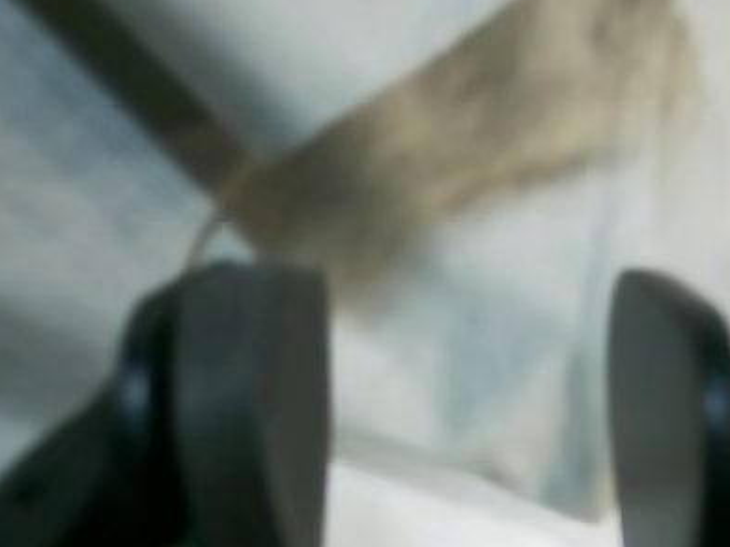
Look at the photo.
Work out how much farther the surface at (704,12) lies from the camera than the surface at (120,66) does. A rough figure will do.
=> Something like 2 cm.
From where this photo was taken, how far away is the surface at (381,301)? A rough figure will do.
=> Estimated at 16 cm.
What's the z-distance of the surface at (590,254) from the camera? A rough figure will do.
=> It's about 17 cm away.
